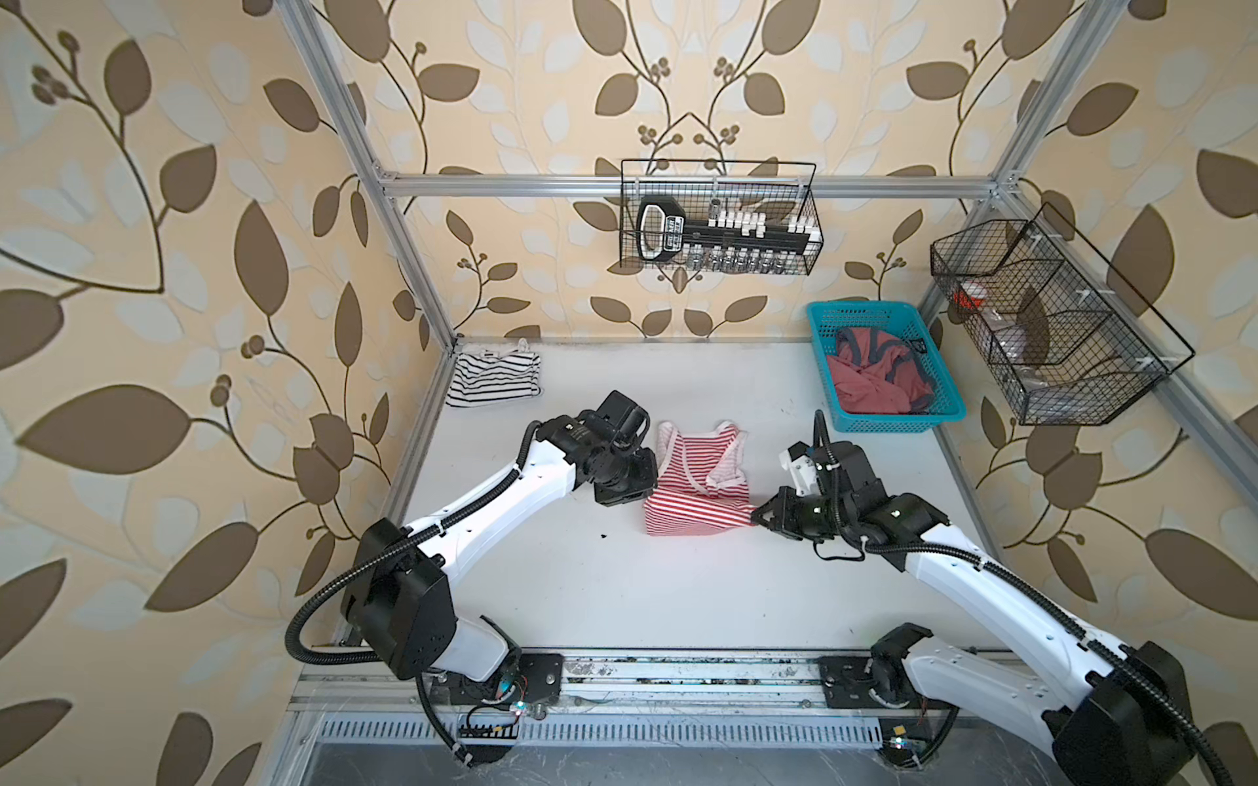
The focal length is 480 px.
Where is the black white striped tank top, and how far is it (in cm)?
(481, 374), 113.2 cm
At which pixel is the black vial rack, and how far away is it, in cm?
(732, 241), 84.9 cm
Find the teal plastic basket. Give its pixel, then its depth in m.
(886, 371), 1.089 m
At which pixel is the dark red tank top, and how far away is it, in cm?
(873, 372), 108.1 cm
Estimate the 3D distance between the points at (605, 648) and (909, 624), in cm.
46.6
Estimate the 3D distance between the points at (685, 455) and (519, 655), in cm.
48.1
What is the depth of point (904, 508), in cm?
57.8
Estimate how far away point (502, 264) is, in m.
1.094
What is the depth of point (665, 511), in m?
0.796
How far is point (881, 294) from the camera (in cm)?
115.7
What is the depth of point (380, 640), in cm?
43.5
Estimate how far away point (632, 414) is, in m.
0.656
